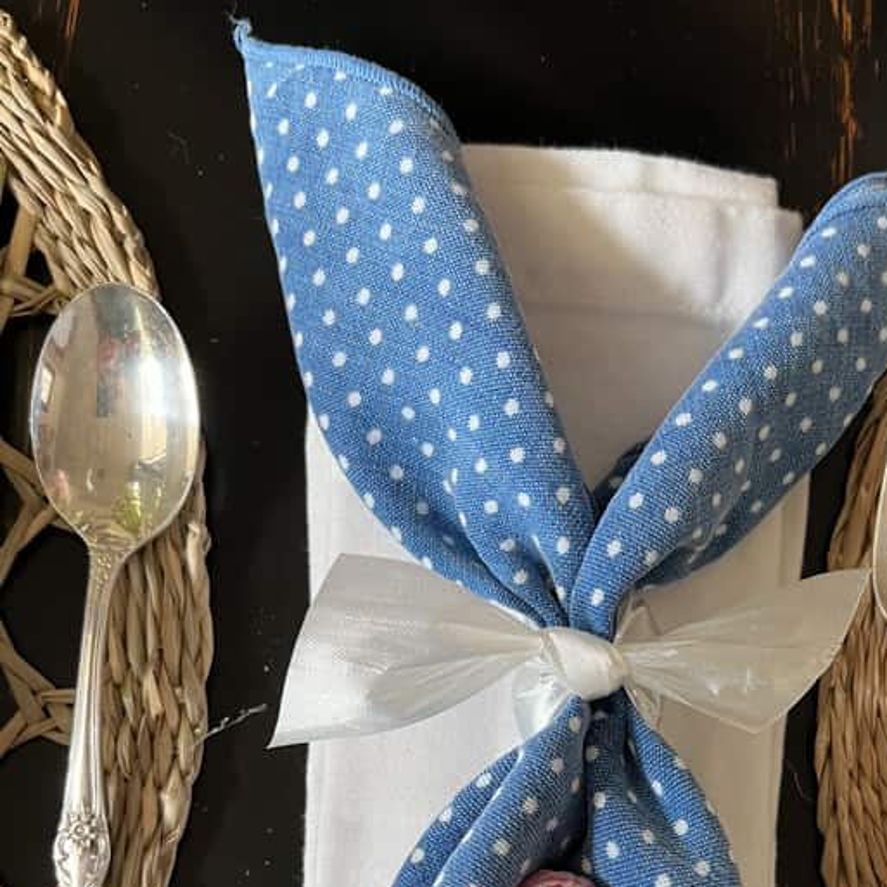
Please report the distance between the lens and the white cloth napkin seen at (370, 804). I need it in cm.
about 45.9 centimetres
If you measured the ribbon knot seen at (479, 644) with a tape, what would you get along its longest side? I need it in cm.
about 10.6 centimetres
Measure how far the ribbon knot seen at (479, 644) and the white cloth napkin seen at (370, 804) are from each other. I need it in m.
about 0.046 metres
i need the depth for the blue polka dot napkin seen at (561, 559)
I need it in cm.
about 43.6 centimetres
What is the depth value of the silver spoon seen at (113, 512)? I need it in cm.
about 45.9 centimetres
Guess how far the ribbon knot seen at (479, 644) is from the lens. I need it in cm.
about 43.5 centimetres
